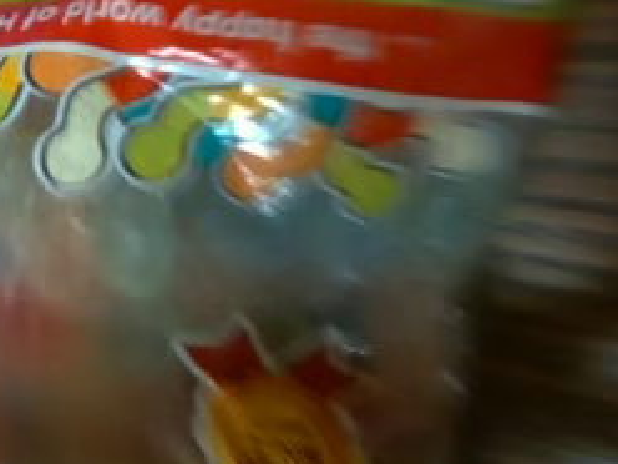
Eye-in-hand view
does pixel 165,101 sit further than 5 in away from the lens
no
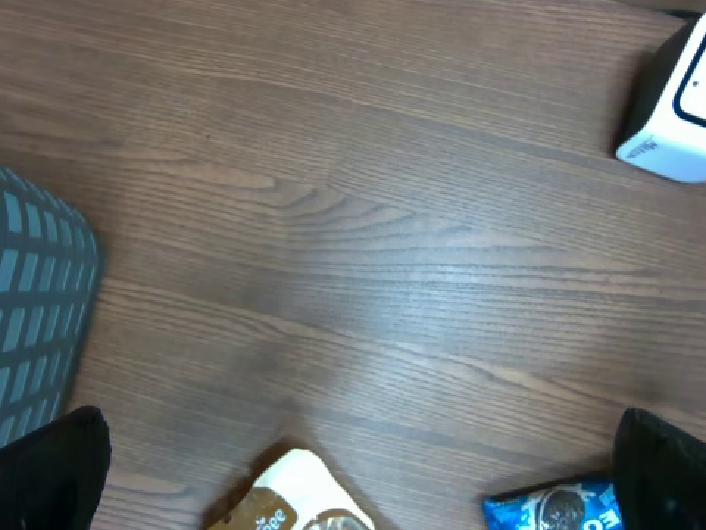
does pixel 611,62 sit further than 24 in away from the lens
no
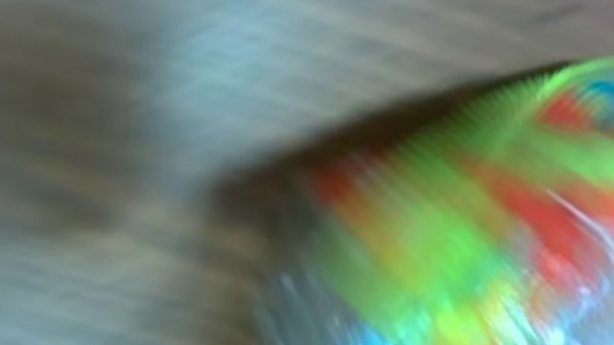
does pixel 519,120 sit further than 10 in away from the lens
no
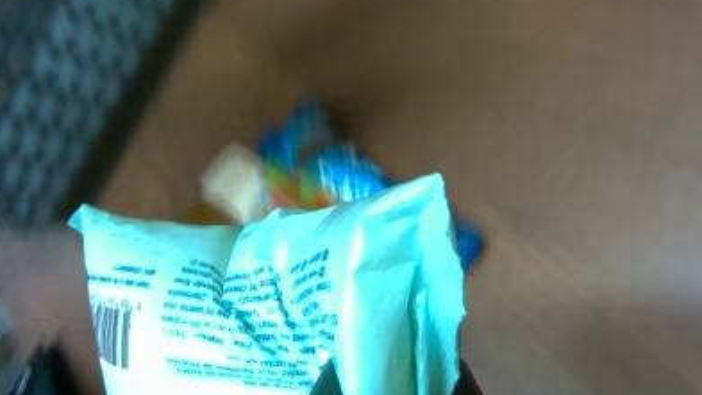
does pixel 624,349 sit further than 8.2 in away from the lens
yes
